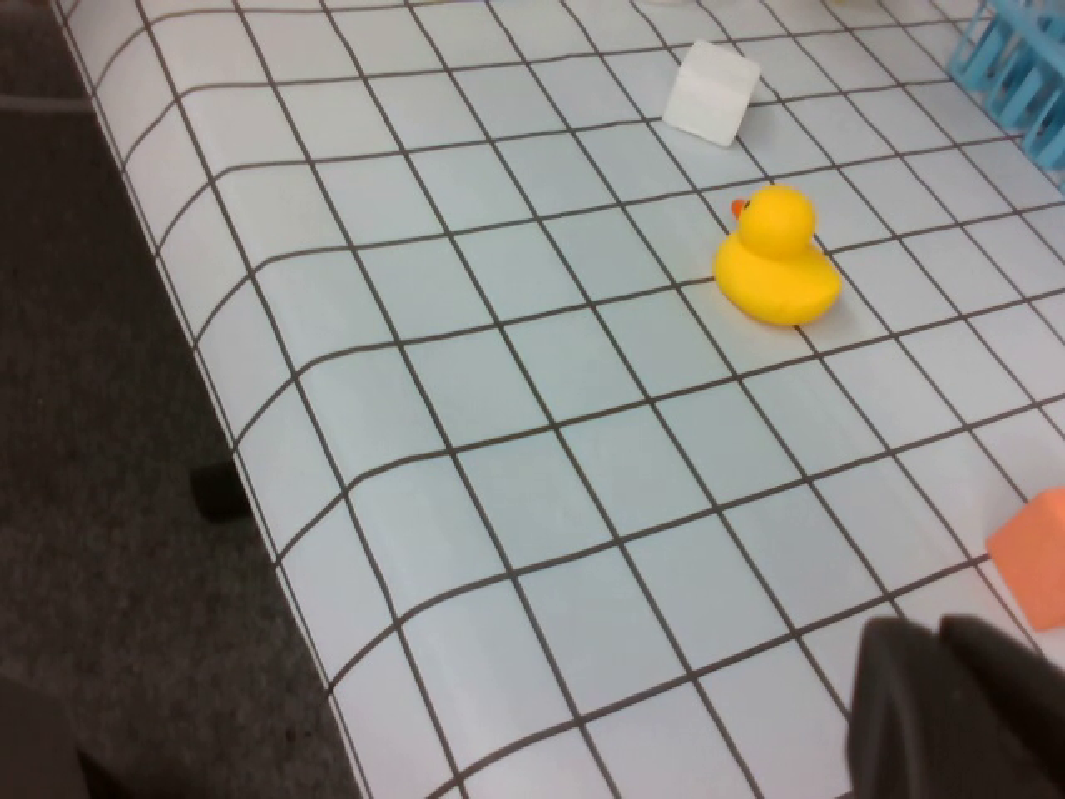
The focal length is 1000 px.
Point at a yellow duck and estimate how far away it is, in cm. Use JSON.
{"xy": [774, 257], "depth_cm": 39.1}
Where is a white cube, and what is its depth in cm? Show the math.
Location: (711, 92)
Edge pixels: (694, 134), (728, 51)
Apparent size = sqrt((728 - 694)^2 + (134 - 51)^2) = 90 px
True size: about 3.9 cm
Depth = focal length * true size / apparent size = 1000 * 3.9 / 90 = 43.3 cm
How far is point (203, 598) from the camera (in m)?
1.161
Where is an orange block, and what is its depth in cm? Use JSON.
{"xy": [1034, 536], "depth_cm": 33.6}
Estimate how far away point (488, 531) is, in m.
0.321
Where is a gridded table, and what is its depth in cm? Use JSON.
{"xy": [500, 416], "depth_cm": 34.8}
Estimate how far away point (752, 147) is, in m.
0.473
